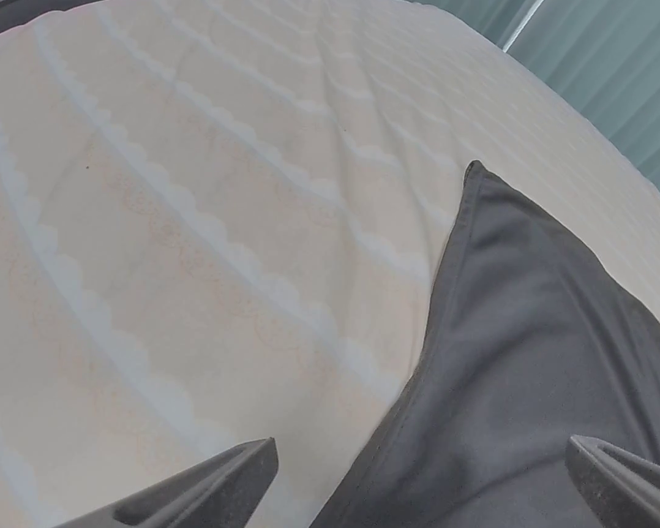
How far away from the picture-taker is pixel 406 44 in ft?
1.695

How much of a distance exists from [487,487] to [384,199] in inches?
8.15

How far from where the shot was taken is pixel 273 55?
1.117 ft

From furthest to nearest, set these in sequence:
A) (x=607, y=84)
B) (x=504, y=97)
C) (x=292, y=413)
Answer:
(x=607, y=84) → (x=504, y=97) → (x=292, y=413)

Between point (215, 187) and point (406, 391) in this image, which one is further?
point (215, 187)

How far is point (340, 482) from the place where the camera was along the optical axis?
0.422 ft

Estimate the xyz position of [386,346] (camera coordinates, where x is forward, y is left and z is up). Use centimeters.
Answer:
(17.5, -3.1, -4.7)

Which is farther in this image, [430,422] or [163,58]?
[163,58]

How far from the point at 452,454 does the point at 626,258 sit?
0.449m

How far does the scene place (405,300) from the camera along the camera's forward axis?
0.197 metres

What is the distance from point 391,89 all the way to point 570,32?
130.0 centimetres

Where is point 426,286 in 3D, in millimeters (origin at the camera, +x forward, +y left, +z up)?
(206, -64, -15)

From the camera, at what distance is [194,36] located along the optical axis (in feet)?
1.063

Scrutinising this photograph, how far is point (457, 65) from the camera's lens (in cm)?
54.6

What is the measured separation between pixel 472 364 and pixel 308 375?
0.330 ft

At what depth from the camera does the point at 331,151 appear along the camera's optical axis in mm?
255

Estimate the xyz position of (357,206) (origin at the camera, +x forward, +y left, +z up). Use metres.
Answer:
(0.233, -0.019, 0.042)

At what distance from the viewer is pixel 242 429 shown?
134mm

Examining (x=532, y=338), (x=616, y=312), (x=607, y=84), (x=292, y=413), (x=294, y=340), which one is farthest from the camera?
(x=607, y=84)

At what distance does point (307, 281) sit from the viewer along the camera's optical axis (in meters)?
0.186

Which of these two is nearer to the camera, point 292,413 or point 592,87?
point 292,413

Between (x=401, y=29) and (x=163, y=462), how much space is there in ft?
2.486

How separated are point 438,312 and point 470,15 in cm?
159.6
